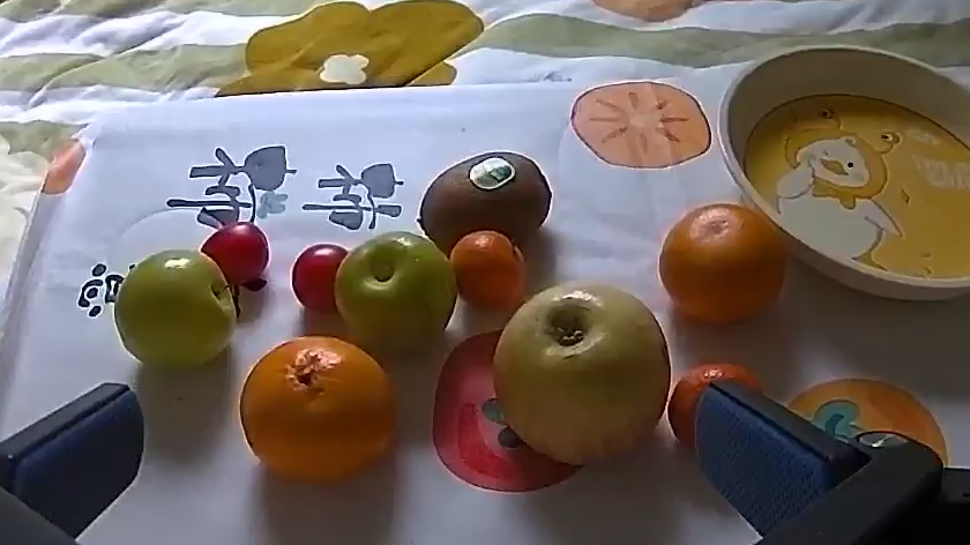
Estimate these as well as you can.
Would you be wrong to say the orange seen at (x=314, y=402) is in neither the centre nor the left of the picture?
yes

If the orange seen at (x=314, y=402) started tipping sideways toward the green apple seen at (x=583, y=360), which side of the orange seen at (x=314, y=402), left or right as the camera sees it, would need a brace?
right

